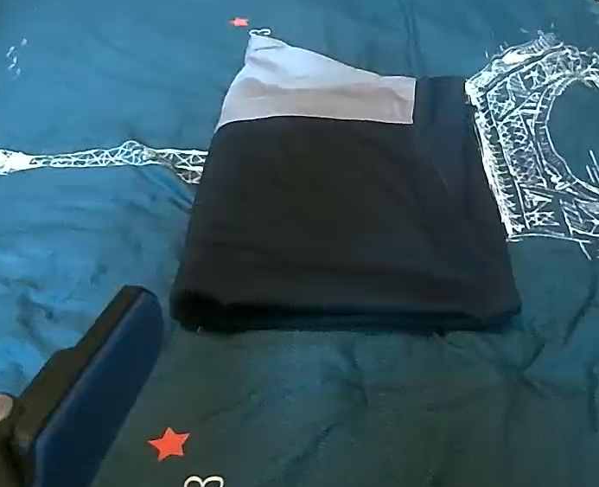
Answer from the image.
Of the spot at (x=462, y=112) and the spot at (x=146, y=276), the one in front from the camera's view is the spot at (x=146, y=276).
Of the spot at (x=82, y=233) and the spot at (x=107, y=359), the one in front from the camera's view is the spot at (x=107, y=359).
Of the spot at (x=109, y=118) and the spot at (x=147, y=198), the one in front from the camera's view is the spot at (x=147, y=198).
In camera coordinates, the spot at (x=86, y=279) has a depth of 0.432 metres.
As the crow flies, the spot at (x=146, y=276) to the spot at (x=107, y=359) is 0.354 metres.
